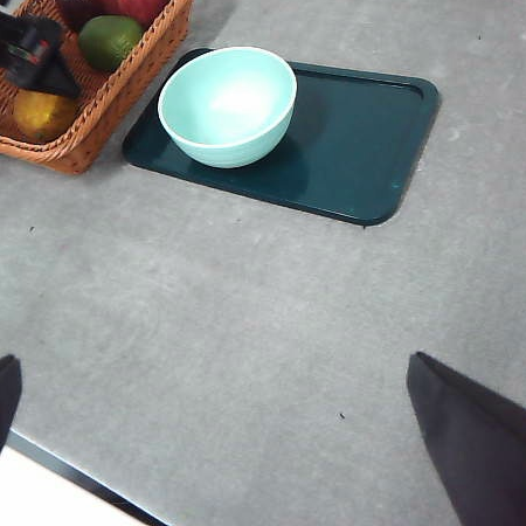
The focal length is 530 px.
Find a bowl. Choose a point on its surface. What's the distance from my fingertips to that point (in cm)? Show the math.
Where the fingertips would meet: at (218, 370), depth ~ 12.3 cm
Bowl: at (226, 104), depth ~ 50.4 cm
Ahead = object depth - fingertip depth = 50.4 - 12.3 = 38.1 cm
Right of the fingertips ~ 1.1 cm
Down from the fingertips ~ -16.3 cm
Distance = sqrt(ahead**2 + right**2 + down**2) = sqrt(38.1**2 + 1.1**2 + (-16.3)**2) = 41.5 cm
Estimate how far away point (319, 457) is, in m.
0.339
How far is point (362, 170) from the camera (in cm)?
44.9
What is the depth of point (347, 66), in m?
0.526
